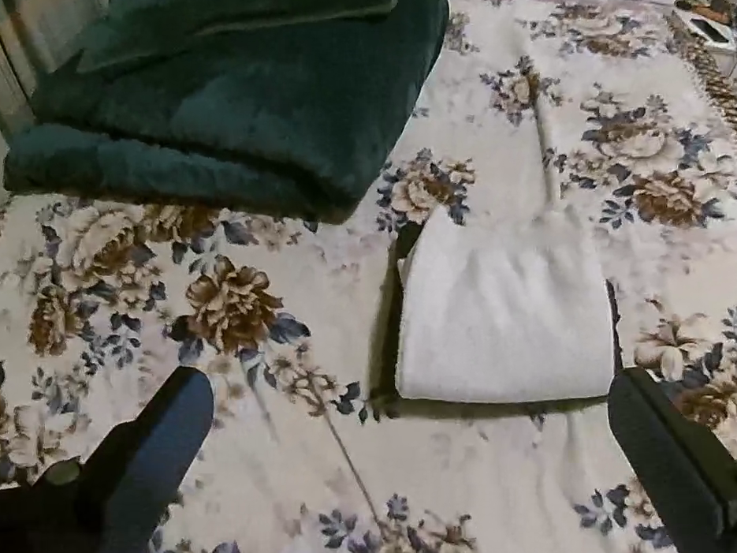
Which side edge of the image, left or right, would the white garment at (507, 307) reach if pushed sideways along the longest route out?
left
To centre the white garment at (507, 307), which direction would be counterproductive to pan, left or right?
left
